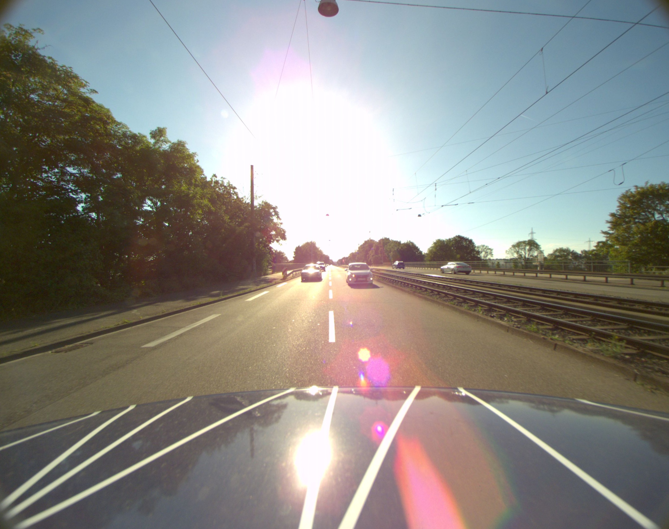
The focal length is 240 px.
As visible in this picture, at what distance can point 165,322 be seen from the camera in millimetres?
7481

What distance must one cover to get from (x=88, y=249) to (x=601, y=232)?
3632 cm

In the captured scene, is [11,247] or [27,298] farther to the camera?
[27,298]

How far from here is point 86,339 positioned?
560cm

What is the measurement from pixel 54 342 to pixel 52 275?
4318 mm

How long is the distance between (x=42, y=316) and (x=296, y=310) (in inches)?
312

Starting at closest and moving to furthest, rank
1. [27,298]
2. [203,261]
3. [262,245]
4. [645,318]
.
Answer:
1. [645,318]
2. [27,298]
3. [203,261]
4. [262,245]

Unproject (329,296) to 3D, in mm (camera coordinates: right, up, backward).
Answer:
(-259, -1562, -12040)

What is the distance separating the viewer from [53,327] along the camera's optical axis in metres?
6.61

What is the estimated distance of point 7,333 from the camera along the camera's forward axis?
607 cm

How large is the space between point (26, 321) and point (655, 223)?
35.7 meters

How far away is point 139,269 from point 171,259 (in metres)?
4.38

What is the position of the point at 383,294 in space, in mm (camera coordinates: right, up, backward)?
(2490, -1507, -12236)

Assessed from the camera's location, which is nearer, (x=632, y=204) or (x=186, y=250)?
(x=186, y=250)

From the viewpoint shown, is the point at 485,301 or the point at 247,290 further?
the point at 247,290

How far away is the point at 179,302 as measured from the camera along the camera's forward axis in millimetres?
10338

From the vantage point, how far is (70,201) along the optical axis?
951cm

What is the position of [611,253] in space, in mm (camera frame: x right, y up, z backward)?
(24276, 985, -21093)

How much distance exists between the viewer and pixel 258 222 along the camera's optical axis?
28.8 metres

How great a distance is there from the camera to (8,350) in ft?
16.1

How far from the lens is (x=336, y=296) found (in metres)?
12.2

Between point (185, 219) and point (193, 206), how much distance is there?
2219 millimetres

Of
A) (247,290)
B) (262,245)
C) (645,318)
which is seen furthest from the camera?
(262,245)
